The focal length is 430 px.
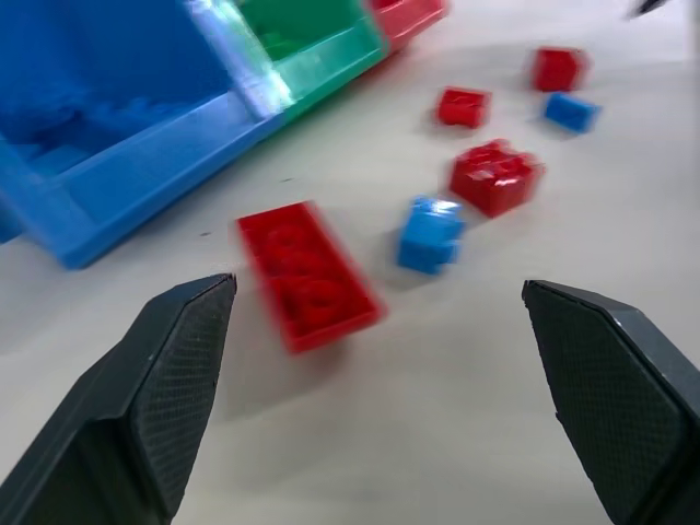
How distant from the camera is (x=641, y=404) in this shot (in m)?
0.06

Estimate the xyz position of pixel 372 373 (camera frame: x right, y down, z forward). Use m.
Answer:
(0.008, 0.035, 0.139)

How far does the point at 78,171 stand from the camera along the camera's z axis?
6.00 inches

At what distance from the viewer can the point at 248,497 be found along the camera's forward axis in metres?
0.11

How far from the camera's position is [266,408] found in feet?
0.42

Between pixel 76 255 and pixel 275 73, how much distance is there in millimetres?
128

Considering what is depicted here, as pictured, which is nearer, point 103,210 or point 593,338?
point 593,338

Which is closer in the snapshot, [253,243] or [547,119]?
[253,243]

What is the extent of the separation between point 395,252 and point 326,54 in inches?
5.55

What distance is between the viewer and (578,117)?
26.5 centimetres

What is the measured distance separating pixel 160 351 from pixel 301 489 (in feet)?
0.22

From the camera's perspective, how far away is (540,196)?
21.6 centimetres

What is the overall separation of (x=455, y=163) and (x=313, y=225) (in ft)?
0.29

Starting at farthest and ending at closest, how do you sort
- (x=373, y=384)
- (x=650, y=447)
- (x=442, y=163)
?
1. (x=442, y=163)
2. (x=373, y=384)
3. (x=650, y=447)

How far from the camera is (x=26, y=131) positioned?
0.23 meters

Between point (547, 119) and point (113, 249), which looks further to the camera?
point (547, 119)

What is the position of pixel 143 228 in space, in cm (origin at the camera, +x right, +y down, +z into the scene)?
(-9.3, -1.6, 19.5)

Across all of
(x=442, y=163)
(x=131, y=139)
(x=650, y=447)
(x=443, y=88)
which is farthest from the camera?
(x=443, y=88)

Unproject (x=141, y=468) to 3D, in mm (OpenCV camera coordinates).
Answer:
(-29, 29, 60)

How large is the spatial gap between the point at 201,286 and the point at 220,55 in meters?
0.15

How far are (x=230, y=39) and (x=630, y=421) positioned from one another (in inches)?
8.40

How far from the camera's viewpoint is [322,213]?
0.20 metres

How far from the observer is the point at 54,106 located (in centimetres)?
24.5
